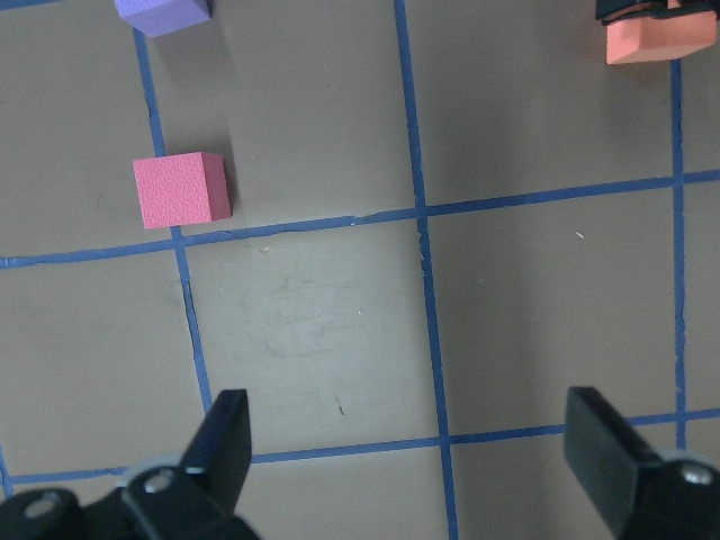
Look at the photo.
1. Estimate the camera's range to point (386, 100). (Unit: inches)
~19 inches.
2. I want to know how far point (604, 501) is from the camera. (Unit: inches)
~5 inches.
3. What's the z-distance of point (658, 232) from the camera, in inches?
~20 inches.
